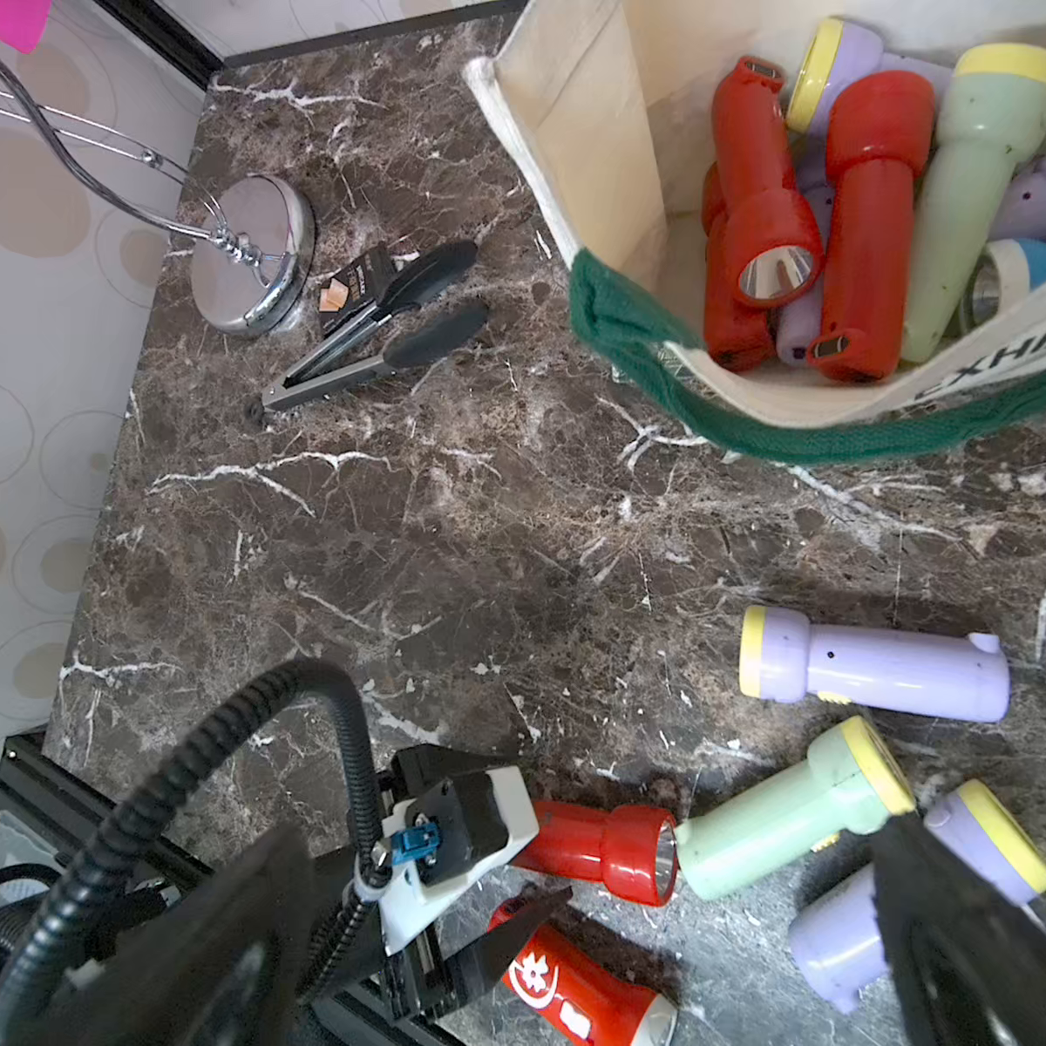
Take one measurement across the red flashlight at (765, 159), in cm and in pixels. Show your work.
Real span ~ 12.9 cm
Edge pixels: (760, 60), (774, 306)
Span in pixels = sqrt((774 - 760)**2 + (306 - 60)**2) = 246 px
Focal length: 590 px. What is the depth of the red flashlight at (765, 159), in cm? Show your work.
Depth = focal length * real span / span in pixels = 590 * 12.9 / 246 = 30.9 cm
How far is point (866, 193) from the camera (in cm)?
26.4
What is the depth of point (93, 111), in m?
0.609
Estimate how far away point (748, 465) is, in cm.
35.9
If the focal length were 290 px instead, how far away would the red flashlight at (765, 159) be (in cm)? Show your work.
Depth = focal length * real span / span in pixels = 290 * 12.9 / 246 = 15.2 cm
